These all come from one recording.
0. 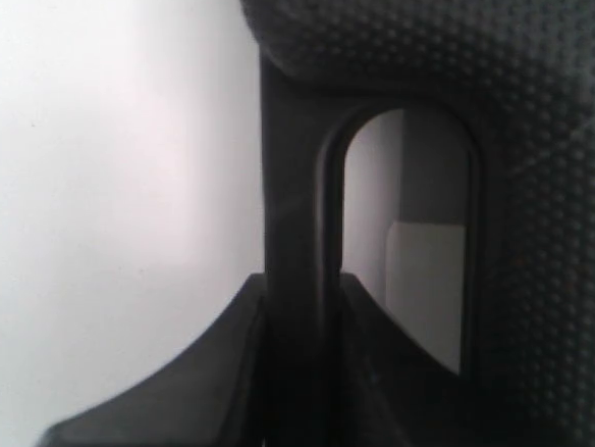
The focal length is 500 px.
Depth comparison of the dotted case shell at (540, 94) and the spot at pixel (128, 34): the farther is the spot at pixel (128, 34).
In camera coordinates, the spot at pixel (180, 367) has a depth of eight centimetres.
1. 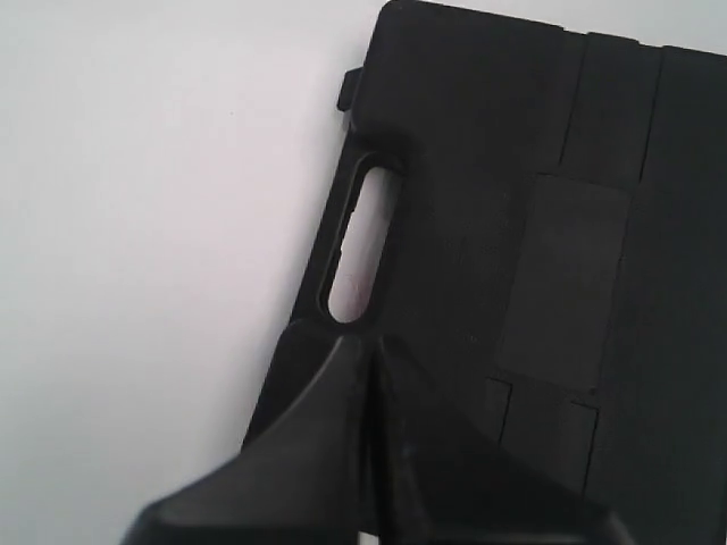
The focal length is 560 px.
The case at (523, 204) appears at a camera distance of twenty-seven centimetres.
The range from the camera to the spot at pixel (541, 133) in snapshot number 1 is twenty-eight centimetres.
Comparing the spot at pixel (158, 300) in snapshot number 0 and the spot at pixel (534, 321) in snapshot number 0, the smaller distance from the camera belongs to the spot at pixel (534, 321) in snapshot number 0.
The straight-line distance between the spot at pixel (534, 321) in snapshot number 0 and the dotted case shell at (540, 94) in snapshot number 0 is three centimetres.
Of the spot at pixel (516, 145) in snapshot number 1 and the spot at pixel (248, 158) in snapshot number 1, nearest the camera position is the spot at pixel (516, 145) in snapshot number 1.
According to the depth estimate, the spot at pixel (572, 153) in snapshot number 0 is seven centimetres from the camera.
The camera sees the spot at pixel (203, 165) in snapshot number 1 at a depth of thirty-six centimetres.
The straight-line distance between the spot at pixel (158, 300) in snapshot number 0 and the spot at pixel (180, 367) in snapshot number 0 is seven centimetres.
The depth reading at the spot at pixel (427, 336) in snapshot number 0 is twelve centimetres.
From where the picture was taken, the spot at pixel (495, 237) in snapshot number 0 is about eight centimetres away.
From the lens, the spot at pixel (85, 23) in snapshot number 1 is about forty centimetres away.
